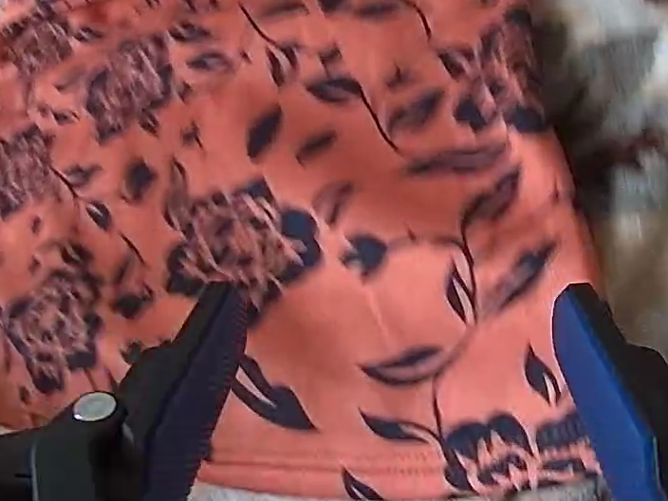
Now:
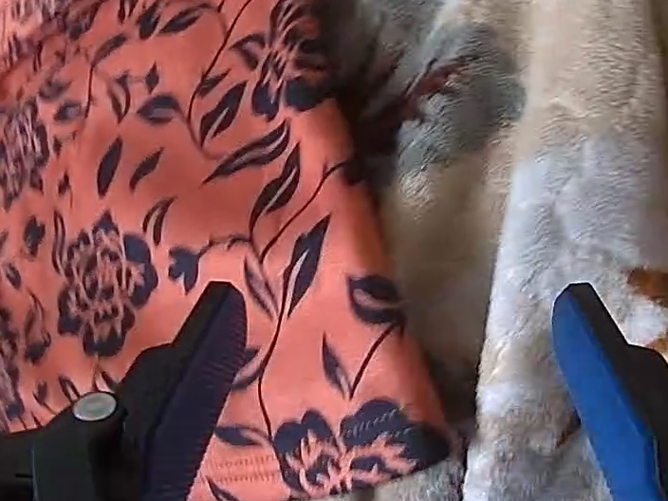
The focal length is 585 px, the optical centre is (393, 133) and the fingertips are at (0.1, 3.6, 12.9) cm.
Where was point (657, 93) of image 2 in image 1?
out of view
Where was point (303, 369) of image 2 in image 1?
[499, 373]
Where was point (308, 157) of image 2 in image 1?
[533, 179]
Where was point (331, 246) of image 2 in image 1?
[560, 266]
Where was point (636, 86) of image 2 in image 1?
out of view
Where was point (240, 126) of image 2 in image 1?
[440, 132]
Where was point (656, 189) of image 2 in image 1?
out of view
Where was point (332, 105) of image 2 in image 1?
[555, 137]
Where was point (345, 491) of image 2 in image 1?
[524, 489]
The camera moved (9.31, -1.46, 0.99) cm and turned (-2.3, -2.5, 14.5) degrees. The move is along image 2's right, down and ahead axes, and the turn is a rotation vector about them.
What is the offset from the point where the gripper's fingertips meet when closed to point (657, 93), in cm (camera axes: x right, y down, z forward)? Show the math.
Match in image 1: out of view, so can't triangulate
Depth by eye ≈ 15.4 cm
Right of the camera ≈ 7.5 cm
Down from the camera ≈ -1.1 cm
From the fingertips = (right, down, depth) - fingertips = (7.5, -1.1, 15.4) - (0.1, 3.6, 12.9) = (7.4, -4.7, 2.5) cm
Between the fingers? no
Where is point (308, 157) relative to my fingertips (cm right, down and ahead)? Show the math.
Match in image 1: (533, 179)
Lens distortion: small
Without the rotation = (533, 179) rotated by (2.3, 2.5, -14.5) degrees = (564, 116)
Shift in x = 564 - 308 = 256 px
Pixels from centre = 564 - 393 = 171 px
Depth = (focal length * move right - pixels from centre * move ahead) / shift = (585 * 9.31 - 171 * 0.99) / 256 = (5446.35 - 169.29) / 256 = 5277.06 / 256 = 20.6 cm
Right of the camera = (x - centre x) * depth / focal length = (308 - 393) * 20.6 / 585 = -3.0 cm
Down from the camera = (y - centre y) * depth / focal length = (157 - 133) * 20.6 / 585 = 0.8 cm
From the fingertips = (right, down, depth) - fingertips = (-3.0, 0.8, 20.6) - (0.1, 3.6, 12.9) = (-3.1, -2.8, 7.7) cm
Between the fingers? no
